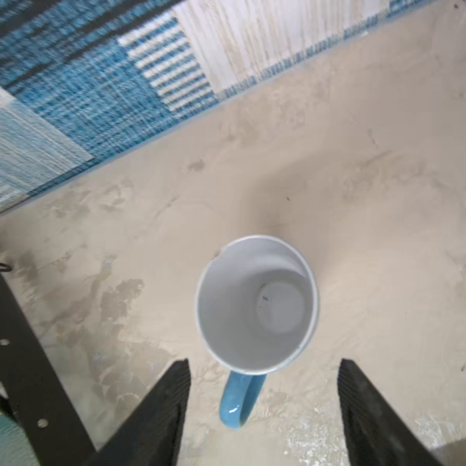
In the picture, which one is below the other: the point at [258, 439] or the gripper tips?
In the picture, the point at [258, 439] is below the gripper tips.

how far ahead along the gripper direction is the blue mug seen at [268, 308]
Depth-wise, along the approach, the blue mug seen at [268, 308] lies in front of the fingers by 146 millimeters.

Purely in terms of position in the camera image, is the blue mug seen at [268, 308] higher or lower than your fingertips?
In the camera image, the blue mug seen at [268, 308] appears higher than the fingertips.

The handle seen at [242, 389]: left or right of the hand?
Relative to my fingers, the handle seen at [242, 389] is on my left.

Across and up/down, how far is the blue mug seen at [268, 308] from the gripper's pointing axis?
Aligning the claw with the blue mug seen at [268, 308] in the gripper frame takes 4 millimeters right and 99 millimeters down.

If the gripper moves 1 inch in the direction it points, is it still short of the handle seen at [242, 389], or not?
Yes.

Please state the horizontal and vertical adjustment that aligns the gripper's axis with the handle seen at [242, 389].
Aligning the claw with the handle seen at [242, 389] in the gripper's frame takes 15 millimeters left and 77 millimeters down.

